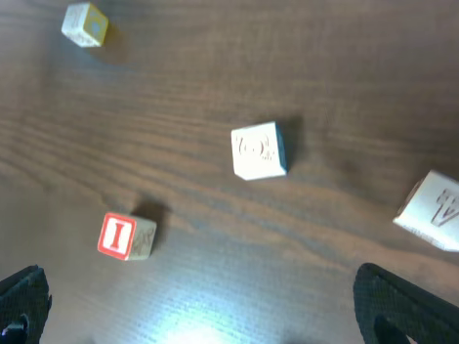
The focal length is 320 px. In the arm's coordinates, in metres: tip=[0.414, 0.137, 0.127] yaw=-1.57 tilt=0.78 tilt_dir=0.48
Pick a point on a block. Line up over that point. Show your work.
Block: pixel (443, 213)
Spot straight below the gripper: (280, 269)
Offset right in the image ≈ 0.089 m
Offset up in the image ≈ 0.031 m
Image right, in the arm's axes = (cos(yaw), sin(yaw)) = (cos(-1.57), sin(-1.57)) = (0.001, -1.000)
Image up, in the arm's axes = (-sin(yaw), cos(yaw)) = (1.000, 0.001)
Move = offset right × image right + offset up × image up = 0.089 × (0.001, -1.000) + 0.031 × (1.000, 0.001) = (0.031, -0.089) m
Goal = tip + move = (0.414, 0.137) + (0.031, -0.089) = (0.445, 0.048) m
Distance to move = √(0.031² + (-0.089)²) = 0.094 m
Already lined up (within 0.02 m)? 0.094 ≥ 0.02, so no
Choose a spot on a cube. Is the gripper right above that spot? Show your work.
Cube: pixel (128, 231)
Spot straight below the gripper: (280, 269)
Offset right in the image ≈ -0.104 m
Offset up in the image ≈ 0.026 m
Image right, in the arm's axes = (cos(yaw), sin(yaw)) = (cos(-1.57), sin(-1.57)) = (0.001, -1.000)
Image up, in the arm's axes = (-sin(yaw), cos(yaw)) = (1.000, 0.001)
Move = offset right × image right + offset up × image up = -0.104 × (0.001, -1.000) + 0.026 × (1.000, 0.001) = (0.026, 0.104) m
Goal = tip + move = (0.414, 0.137) + (0.026, 0.104) = (0.440, 0.241) m
Distance to move = √(0.026² + 0.104²) = 0.107 m
Lined up (within 0.02 m)? 0.107 ≥ 0.02, so no
